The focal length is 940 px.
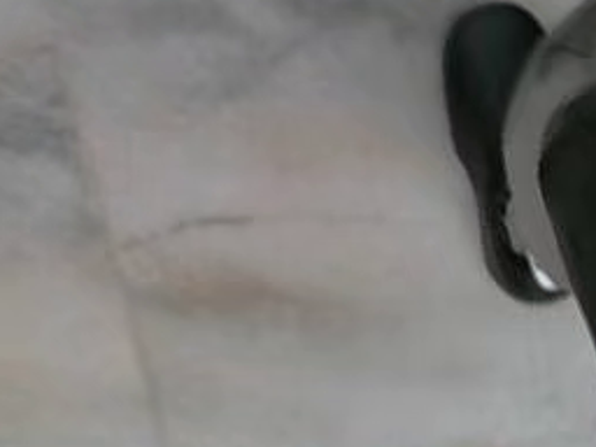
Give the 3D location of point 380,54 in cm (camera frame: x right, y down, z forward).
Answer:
(5.2, -10.7, 59.7)

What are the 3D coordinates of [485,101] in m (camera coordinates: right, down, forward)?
(0.110, -0.073, 0.569)

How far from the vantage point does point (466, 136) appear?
1.932 ft

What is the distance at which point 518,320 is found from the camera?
25.26 inches

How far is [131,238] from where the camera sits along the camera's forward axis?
636 millimetres

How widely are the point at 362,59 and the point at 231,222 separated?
138 mm

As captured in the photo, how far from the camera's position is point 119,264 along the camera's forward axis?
641mm

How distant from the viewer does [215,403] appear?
2.187ft

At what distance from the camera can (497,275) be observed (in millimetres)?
629

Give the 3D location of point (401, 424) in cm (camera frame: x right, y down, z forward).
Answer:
(6.8, 13.4, 66.5)

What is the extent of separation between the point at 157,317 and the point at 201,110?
148 millimetres

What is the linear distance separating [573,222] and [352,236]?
20.84 inches

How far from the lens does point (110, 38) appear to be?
0.60 metres

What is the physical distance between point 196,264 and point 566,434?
0.879 ft

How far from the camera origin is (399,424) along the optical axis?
66.5 cm

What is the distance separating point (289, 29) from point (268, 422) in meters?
0.27

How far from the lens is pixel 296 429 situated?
0.67 m

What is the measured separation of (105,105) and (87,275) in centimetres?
12.0
